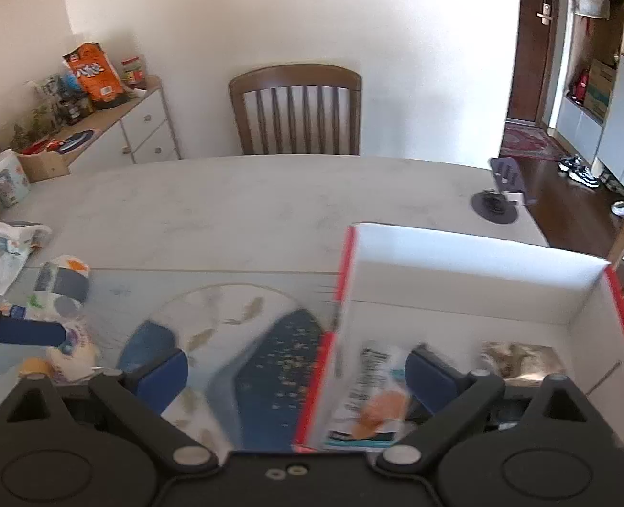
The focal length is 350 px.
Input: Now find how far the white-and-orange packet at (x=373, y=398) is from the marble tabletop at (x=258, y=202). Use millimeters. Use a full sentence.
Output: The straight-line distance between the marble tabletop at (x=258, y=202) and the white-and-orange packet at (x=373, y=398) is 362 mm.
Input: Now find how far the foil packet at (x=521, y=355) is from the wooden chair at (x=297, y=111). Use millimeters. Use a full sentence.
Output: The straight-line distance between the wooden chair at (x=297, y=111) and the foil packet at (x=521, y=355) is 1144 mm.
Input: Now find how far the point at (x=27, y=307) is from the point at (x=348, y=40). Use millimeters. Use a full sentence.
Output: The straight-line distance between the point at (x=348, y=40) and the point at (x=27, y=307) is 1154 mm.
Input: Now find how far the point at (x=539, y=174) is from the point at (x=190, y=129). Use millimeters. Use a full sentence.
Output: The straight-line distance between the point at (x=190, y=129) and the point at (x=539, y=174) is 2115 mm.
